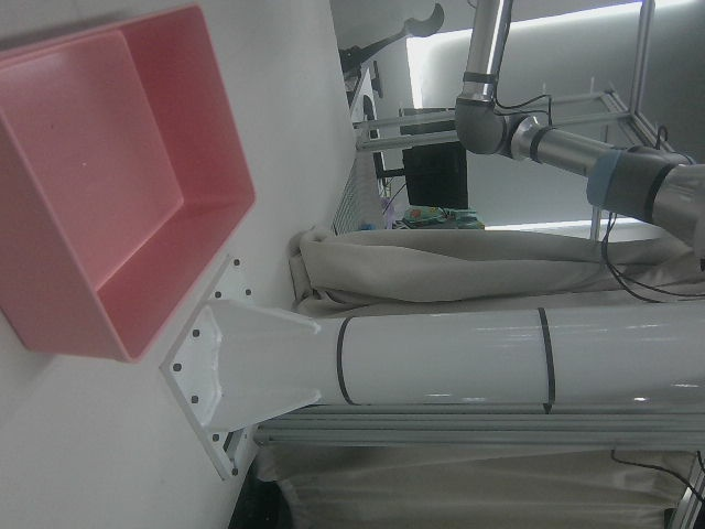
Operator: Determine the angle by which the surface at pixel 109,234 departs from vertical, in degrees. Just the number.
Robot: 89
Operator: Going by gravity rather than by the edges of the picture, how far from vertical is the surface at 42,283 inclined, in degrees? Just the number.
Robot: 4
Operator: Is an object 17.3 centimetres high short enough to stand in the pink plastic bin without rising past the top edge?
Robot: no
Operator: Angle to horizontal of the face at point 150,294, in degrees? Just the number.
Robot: 89
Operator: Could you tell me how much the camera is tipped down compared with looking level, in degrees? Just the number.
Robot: 13
